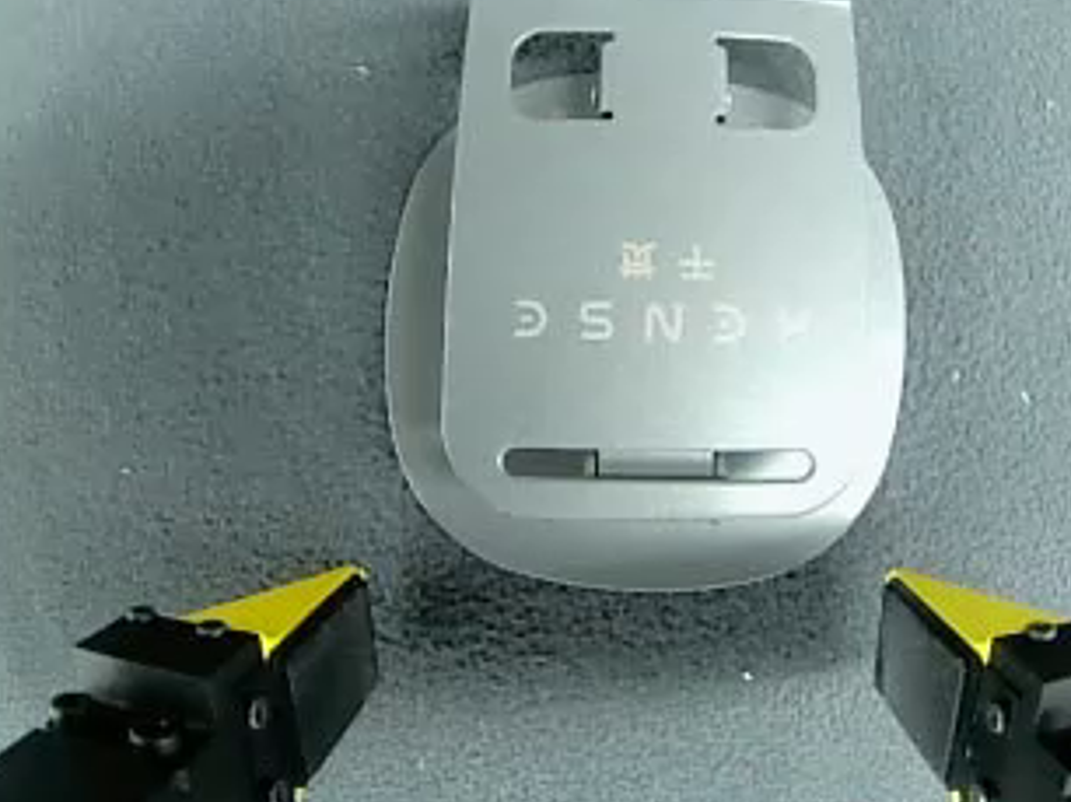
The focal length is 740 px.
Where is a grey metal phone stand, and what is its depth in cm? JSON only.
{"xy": [631, 320], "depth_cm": 9.8}
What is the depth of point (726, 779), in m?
0.112
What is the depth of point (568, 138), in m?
0.100
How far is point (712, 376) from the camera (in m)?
0.098
